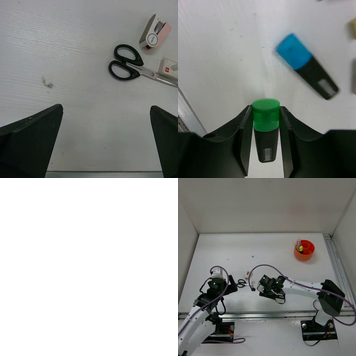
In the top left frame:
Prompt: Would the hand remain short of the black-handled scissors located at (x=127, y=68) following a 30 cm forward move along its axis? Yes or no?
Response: no

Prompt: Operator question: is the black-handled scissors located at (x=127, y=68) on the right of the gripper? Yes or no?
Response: yes

